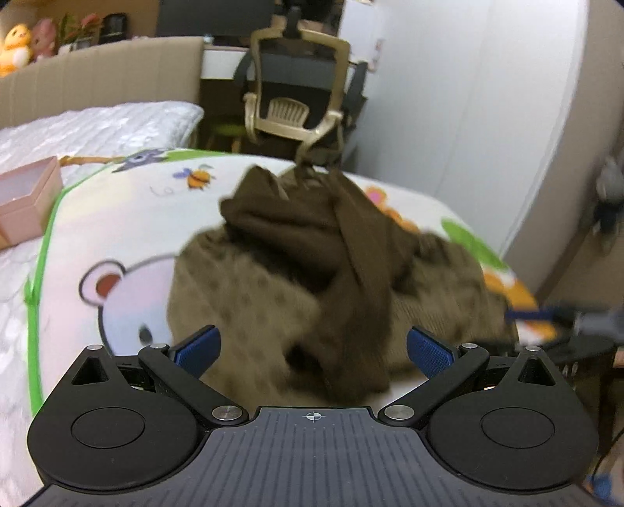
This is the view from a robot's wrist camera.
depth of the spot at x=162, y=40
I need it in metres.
0.895
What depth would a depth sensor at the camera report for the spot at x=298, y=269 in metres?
0.265
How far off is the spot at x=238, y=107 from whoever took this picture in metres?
1.422
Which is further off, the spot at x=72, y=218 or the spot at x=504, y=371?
spot at x=72, y=218
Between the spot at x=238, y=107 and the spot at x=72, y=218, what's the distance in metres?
1.362
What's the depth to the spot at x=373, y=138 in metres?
1.436
